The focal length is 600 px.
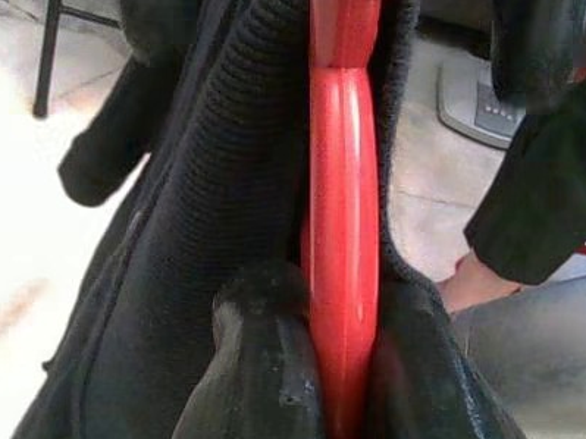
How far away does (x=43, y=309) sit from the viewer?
0.849 metres

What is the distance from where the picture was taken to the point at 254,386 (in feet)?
0.211

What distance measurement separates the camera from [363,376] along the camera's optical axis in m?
0.072

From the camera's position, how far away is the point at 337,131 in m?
0.070

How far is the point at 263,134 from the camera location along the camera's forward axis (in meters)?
0.090

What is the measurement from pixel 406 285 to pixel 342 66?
0.100 ft

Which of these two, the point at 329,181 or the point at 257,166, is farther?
the point at 257,166

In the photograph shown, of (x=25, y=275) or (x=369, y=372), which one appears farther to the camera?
(x=25, y=275)

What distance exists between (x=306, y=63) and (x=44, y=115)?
1.070 meters

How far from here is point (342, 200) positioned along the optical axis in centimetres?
7.0

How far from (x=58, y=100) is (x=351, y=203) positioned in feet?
3.674

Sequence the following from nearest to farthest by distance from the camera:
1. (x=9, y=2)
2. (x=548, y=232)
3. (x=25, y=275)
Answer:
1. (x=548, y=232)
2. (x=25, y=275)
3. (x=9, y=2)

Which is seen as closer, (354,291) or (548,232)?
(354,291)

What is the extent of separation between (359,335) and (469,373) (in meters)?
0.013

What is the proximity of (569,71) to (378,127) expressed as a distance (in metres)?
0.034

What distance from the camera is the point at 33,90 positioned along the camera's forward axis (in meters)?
1.070

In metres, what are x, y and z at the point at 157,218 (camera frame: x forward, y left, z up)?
(0.111, 0.025, 0.000)

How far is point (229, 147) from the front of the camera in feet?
0.304

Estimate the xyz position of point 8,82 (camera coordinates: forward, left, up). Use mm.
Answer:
(1062, 518, 248)

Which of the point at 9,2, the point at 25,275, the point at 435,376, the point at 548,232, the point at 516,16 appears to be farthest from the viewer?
the point at 9,2

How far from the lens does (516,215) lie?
69.4cm

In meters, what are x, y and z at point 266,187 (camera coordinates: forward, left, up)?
(0.097, 0.004, 0.005)

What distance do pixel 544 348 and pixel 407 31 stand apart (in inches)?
9.72
